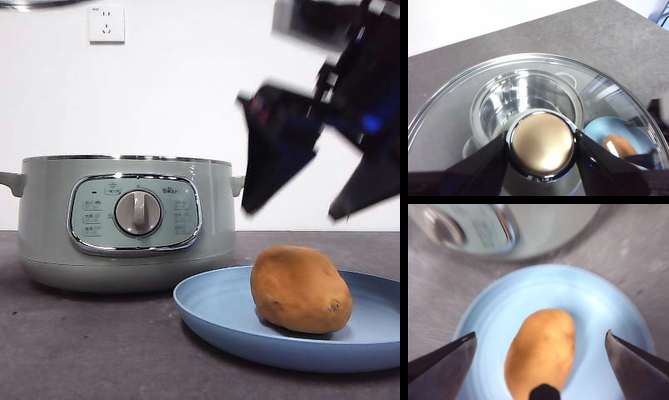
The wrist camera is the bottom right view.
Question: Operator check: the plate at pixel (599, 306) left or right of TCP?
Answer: Right.

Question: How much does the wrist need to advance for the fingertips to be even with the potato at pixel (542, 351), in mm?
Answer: Approximately 10 millimetres.

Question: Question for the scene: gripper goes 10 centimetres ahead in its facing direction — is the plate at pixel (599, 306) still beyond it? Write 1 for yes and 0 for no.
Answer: 0

